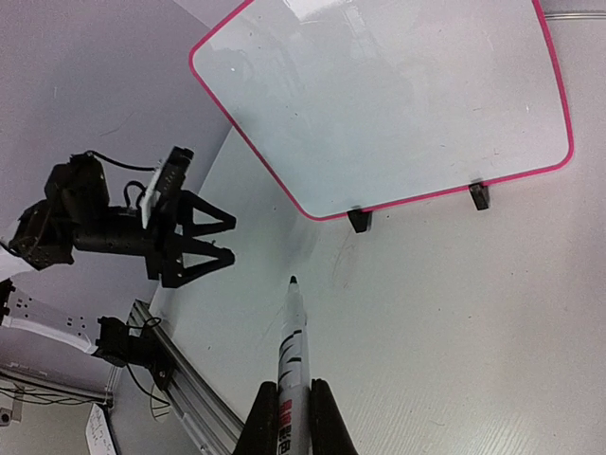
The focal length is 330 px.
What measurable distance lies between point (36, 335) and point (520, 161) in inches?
39.35

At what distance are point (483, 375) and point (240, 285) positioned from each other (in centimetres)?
40.9

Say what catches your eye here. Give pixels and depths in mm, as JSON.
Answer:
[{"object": "uncapped black-and-white marker", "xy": [292, 352], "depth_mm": 102}]

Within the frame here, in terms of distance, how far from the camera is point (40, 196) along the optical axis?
58.9cm

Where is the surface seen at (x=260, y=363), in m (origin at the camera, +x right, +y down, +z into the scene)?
(-0.051, 0.197, 0.448)

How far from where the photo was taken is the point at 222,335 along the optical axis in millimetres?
534

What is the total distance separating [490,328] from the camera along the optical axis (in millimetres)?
265

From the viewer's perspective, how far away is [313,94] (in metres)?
0.306

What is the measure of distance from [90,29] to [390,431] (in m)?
0.964

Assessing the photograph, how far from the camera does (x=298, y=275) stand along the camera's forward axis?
0.469 meters

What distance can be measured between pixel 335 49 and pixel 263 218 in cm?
36.2

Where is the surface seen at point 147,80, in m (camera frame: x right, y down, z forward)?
(-0.376, -0.376, 0.711)

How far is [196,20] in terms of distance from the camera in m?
0.757

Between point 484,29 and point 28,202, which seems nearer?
point 484,29

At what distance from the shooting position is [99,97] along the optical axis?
643 millimetres

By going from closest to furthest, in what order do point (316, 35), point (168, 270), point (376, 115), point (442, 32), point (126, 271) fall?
point (442, 32)
point (316, 35)
point (376, 115)
point (168, 270)
point (126, 271)

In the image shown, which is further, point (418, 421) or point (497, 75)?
point (418, 421)

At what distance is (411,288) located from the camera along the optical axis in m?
0.342
